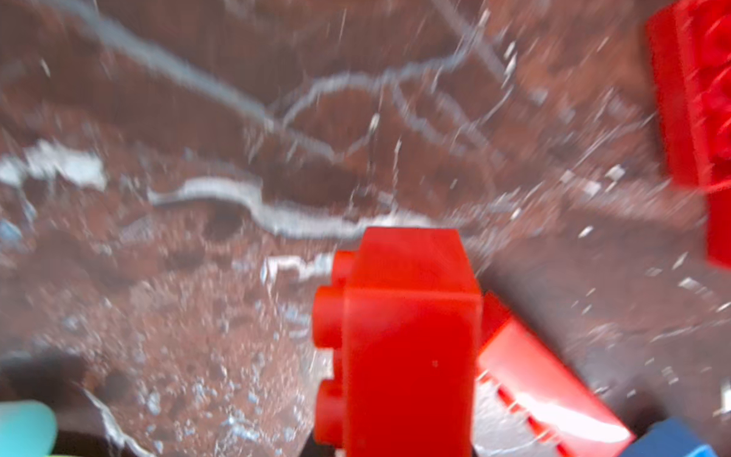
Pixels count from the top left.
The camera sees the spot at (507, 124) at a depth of 16.3 cm.
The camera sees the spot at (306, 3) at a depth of 16.1 cm.
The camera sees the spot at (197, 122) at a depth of 16.9 cm.
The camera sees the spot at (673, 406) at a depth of 17.6 cm.
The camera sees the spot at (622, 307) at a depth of 17.1 cm.
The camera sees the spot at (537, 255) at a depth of 17.0 cm.
